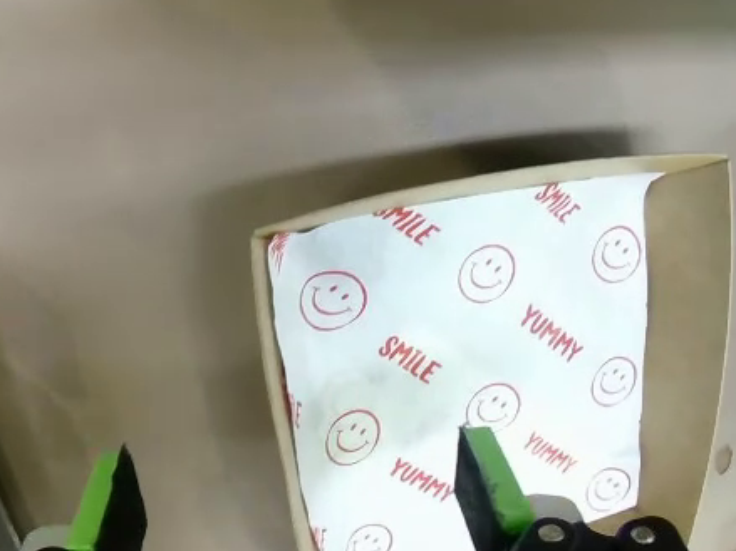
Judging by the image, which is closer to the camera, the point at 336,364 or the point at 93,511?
the point at 93,511

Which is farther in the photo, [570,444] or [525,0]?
[570,444]

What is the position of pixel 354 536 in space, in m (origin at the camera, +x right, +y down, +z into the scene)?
(-0.003, 0.086, 0.189)

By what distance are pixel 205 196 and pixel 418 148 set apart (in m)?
0.060

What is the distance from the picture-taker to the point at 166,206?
0.155 m

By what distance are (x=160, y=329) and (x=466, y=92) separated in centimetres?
10.9

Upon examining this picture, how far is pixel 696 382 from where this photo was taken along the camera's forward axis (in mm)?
178

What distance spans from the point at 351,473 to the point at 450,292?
0.064m

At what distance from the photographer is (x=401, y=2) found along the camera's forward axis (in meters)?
0.155

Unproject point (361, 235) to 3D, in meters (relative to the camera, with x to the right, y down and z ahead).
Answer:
(-0.002, -0.010, 0.155)

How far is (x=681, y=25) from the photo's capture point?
0.571 feet

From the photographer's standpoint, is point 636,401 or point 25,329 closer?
point 25,329

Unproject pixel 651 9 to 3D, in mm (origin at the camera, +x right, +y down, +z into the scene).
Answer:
(94, -85, 171)

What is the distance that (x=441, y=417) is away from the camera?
0.181 m

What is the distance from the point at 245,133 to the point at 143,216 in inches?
1.40

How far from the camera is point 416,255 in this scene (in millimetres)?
161

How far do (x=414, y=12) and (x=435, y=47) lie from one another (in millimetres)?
11

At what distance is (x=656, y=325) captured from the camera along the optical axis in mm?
187

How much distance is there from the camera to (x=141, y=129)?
149mm

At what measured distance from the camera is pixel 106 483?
0.113 m

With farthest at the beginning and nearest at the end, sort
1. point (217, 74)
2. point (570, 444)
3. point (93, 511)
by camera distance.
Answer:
point (570, 444) > point (217, 74) > point (93, 511)

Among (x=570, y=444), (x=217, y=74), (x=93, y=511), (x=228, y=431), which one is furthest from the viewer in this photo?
(x=570, y=444)

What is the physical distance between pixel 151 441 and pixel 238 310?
50 millimetres
